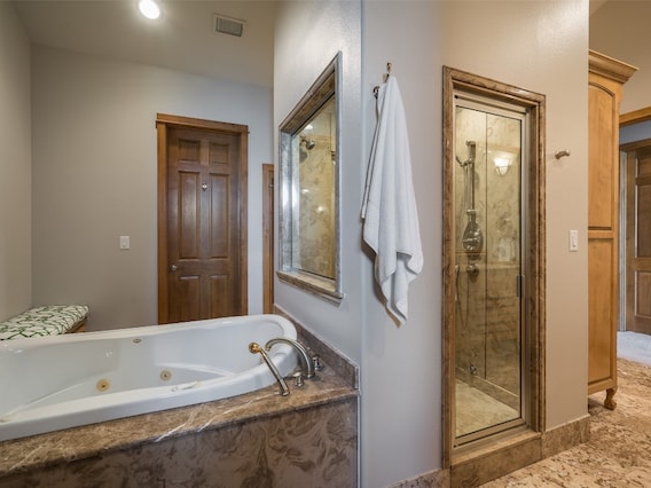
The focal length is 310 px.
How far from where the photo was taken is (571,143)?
170 centimetres

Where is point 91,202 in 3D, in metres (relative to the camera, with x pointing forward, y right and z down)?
(2.66, -2.00, -0.36)

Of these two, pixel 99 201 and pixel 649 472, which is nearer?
pixel 649 472

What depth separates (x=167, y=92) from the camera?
2899mm

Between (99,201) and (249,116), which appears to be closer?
(99,201)

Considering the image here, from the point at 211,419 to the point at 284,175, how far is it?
61.3 inches

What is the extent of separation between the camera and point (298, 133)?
2097 millimetres

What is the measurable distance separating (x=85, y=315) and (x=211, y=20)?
247cm

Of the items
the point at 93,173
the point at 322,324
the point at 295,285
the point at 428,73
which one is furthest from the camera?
the point at 93,173

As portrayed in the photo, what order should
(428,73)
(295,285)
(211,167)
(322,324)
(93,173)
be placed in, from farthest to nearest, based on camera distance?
(211,167) > (93,173) > (295,285) > (322,324) > (428,73)

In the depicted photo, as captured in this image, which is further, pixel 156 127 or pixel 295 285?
pixel 156 127

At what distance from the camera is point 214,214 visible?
320 cm

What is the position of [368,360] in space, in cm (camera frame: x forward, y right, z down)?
(121, 17, 45)

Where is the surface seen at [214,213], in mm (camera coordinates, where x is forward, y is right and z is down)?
(3195, -1130, -309)

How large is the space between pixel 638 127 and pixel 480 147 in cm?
341

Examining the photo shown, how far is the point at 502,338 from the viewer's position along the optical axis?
1851 millimetres

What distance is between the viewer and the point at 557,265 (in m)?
1.68

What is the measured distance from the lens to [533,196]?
1614 millimetres

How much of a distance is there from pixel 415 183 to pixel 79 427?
56.5 inches

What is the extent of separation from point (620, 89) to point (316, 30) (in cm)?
202

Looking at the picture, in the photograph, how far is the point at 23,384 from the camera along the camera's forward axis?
5.00 ft

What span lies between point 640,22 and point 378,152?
332cm

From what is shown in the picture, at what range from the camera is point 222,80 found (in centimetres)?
311
